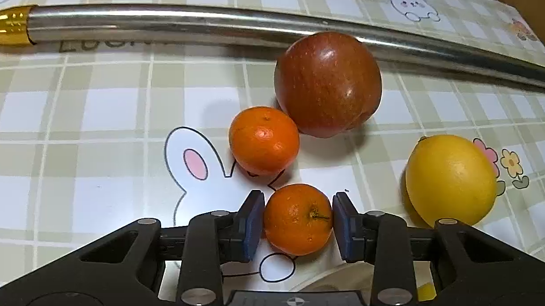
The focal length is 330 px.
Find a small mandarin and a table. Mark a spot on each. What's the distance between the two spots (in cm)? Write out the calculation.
Small mandarin: pixel (298, 219), depth ≈ 13.9 cm
Table: pixel (58, 131), depth ≈ 16.0 cm
Difference in the image plane ≈ 14.6 cm
Depth difference = 16.0 - 13.9 = 2.1 cm
Distance = √(difference in the image plane² + depth difference²) = √(14.6² + 2.1²) = 14.8 cm
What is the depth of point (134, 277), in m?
0.063
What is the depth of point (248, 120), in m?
0.170
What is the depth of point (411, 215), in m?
0.198
